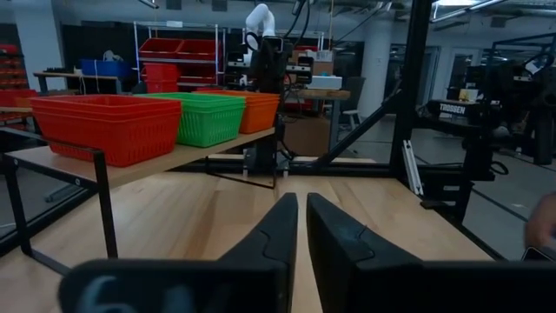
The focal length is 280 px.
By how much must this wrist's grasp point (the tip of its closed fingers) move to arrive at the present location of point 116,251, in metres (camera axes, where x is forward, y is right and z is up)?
(0.202, -0.192, -0.084)

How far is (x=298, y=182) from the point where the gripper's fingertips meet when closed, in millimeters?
620

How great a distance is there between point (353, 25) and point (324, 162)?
4.635 metres

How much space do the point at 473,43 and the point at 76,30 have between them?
656.6 centimetres

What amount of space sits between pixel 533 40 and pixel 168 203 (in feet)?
22.290

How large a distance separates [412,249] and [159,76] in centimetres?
215.4

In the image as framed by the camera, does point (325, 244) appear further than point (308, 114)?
No

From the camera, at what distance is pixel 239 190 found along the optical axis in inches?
25.74

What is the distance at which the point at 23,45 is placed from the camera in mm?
4101

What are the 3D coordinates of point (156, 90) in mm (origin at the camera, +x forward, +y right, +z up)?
(2136, -939, 519)

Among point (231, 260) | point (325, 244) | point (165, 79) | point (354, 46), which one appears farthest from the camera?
point (354, 46)

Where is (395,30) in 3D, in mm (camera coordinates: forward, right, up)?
(4699, 1948, 2155)

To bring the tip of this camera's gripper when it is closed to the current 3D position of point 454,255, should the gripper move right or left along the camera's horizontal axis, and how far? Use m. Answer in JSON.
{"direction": "right", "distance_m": 0.269}

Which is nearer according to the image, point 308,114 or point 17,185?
point 17,185

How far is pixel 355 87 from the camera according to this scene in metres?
3.858

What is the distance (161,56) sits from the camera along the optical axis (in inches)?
155.25

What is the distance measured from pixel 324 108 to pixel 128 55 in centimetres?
330.9

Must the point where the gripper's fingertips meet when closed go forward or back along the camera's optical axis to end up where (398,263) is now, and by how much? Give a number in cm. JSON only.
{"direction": "back", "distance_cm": 5.2}

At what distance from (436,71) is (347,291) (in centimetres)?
602.3

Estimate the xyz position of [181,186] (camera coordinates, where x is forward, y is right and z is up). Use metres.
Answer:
(0.661, -0.233, -0.065)

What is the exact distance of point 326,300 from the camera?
81mm

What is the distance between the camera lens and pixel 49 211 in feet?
1.591

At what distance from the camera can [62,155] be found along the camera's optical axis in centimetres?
35.7

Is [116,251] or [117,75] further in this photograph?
[117,75]

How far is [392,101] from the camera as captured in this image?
2.409ft

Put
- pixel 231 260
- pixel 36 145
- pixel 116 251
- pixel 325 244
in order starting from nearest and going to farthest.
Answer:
pixel 231 260, pixel 325 244, pixel 116 251, pixel 36 145

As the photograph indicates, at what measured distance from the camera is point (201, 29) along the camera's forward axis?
13.844ft
